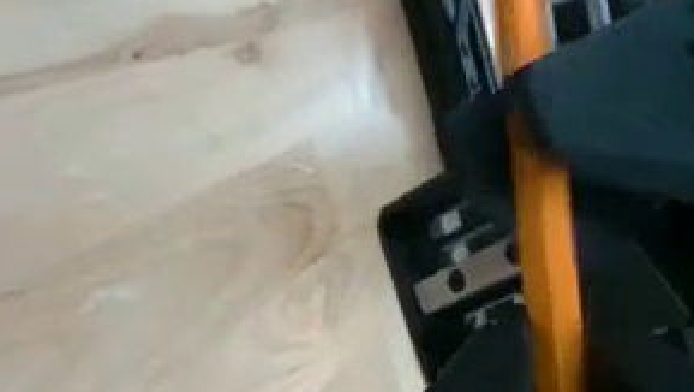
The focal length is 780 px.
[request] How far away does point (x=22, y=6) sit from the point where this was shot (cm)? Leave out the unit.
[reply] 23
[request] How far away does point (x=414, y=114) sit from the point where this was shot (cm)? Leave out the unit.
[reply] 43
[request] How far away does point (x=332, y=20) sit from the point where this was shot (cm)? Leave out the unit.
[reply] 37
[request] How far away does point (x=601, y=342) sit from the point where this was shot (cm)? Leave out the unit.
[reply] 9
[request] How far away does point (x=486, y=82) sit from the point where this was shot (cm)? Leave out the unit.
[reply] 48
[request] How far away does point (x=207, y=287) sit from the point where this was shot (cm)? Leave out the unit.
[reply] 27
